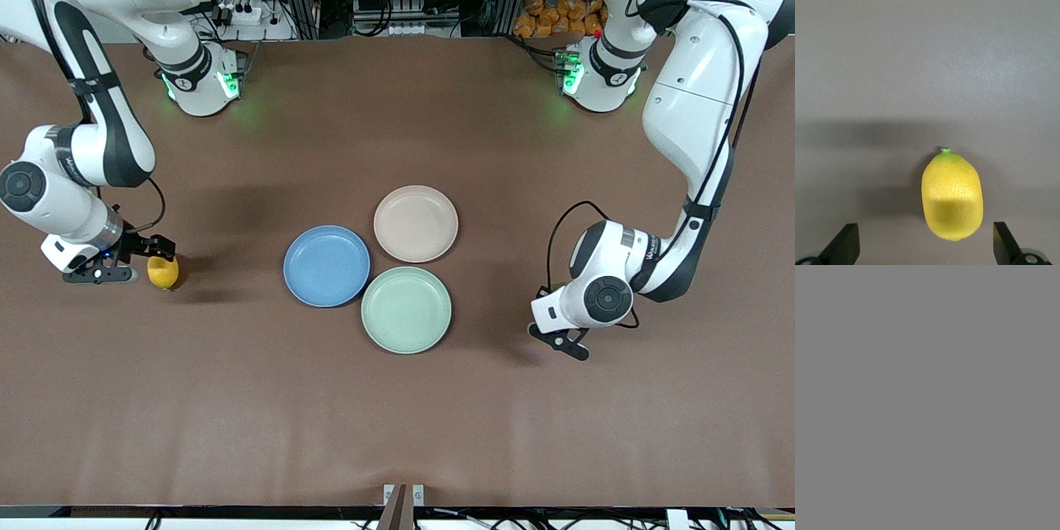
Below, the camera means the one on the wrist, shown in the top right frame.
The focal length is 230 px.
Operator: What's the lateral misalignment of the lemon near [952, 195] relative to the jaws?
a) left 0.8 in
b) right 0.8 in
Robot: b)
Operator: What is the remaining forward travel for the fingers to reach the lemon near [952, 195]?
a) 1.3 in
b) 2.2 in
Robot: a)
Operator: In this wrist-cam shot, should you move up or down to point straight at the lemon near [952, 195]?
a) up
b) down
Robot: a)
